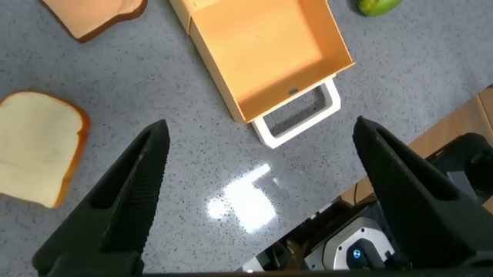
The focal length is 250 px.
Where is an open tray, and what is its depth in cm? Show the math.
Position in the image: (269, 53)
Endpoints: (212, 79), (332, 14)
Size in the image = √((332 - 212)² + (79 - 14)²) = 136 px
Actual size ≈ 20.3 cm
Depth = focal length × actual size / size in the image = 250 × 20.3 / 136 = 37.3 cm
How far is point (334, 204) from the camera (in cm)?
59.4
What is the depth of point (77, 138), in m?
0.319
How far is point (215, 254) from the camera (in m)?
0.385
